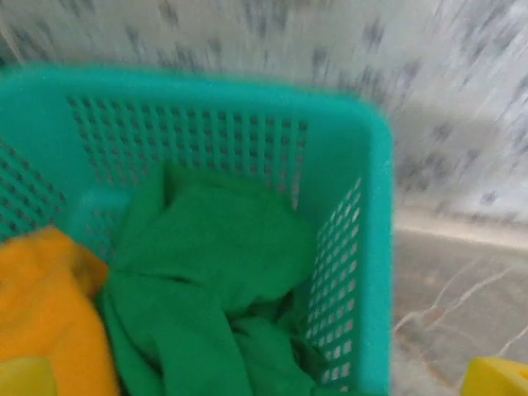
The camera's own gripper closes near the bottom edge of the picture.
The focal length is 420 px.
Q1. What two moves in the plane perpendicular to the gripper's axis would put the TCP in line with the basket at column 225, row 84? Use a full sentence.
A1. The alignment correction needed for the basket at column 225, row 84 in the gripper frame is 2.0 cm left and 3.9 cm up.

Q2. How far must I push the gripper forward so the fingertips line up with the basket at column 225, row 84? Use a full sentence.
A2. For the fingertips to be even with the basket at column 225, row 84, the arm must advance 20.4 cm.

